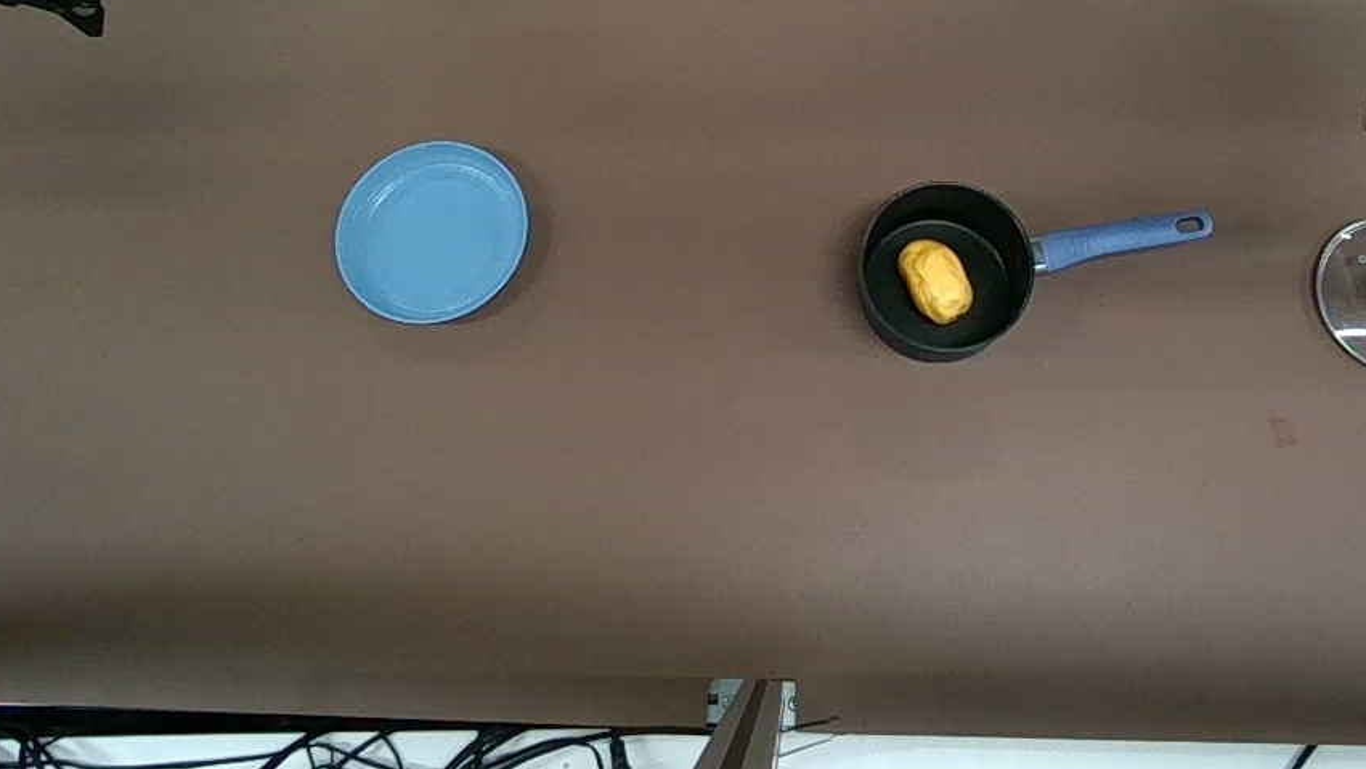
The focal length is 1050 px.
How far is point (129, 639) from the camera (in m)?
0.979
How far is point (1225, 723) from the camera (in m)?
0.956
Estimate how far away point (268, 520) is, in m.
1.013
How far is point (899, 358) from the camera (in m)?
1.060
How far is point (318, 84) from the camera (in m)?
1.163
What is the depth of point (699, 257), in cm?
110.1
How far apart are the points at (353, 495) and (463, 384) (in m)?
0.145
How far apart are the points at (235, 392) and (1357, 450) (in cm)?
112.0
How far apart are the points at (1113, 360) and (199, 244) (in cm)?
95.7
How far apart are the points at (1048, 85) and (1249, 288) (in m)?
0.300
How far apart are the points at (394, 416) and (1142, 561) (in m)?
0.744
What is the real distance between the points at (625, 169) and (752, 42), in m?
0.206
